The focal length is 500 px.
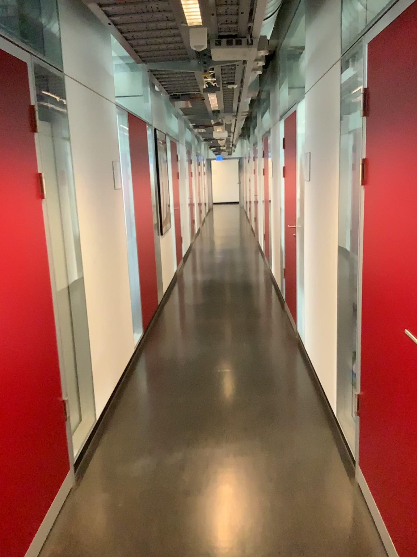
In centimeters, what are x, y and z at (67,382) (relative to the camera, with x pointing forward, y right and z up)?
(271, -77, -57)

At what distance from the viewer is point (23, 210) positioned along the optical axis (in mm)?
2079

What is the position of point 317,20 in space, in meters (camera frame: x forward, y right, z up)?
(2.91, 0.64, 1.52)

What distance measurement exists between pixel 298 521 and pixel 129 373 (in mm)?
2112

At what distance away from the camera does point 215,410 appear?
11.2ft

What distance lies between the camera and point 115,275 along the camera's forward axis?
3823 mm

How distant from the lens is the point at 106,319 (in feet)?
11.6

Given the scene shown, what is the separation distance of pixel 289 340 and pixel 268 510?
2.40 metres

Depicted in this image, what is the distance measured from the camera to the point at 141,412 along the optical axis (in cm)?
340

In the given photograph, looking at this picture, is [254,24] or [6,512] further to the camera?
[254,24]

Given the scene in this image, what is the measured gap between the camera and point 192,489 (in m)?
2.56

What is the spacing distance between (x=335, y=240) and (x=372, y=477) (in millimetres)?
1319

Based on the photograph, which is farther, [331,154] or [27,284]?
[331,154]

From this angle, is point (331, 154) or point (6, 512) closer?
point (6, 512)

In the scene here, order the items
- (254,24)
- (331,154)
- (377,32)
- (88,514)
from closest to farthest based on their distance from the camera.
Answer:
(377,32), (88,514), (254,24), (331,154)

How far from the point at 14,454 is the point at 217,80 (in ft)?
11.5

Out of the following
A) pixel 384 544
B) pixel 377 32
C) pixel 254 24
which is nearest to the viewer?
pixel 377 32

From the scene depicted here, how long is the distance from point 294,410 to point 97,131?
7.64 feet

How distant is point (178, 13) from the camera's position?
2.16 metres

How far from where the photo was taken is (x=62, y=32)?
2.68m

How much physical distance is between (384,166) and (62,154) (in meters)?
1.69

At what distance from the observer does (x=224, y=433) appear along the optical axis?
3097 millimetres

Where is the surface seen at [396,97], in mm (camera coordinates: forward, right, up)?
(1752, 664, 641)
